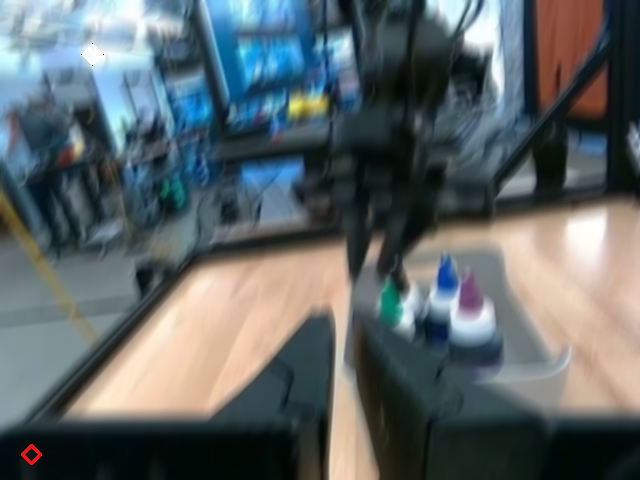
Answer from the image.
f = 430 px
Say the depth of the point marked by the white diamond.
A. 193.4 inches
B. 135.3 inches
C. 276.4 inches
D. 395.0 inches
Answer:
A.
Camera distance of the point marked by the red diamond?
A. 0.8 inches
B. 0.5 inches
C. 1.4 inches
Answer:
C.
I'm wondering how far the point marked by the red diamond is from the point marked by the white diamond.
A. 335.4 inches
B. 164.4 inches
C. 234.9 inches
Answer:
C.
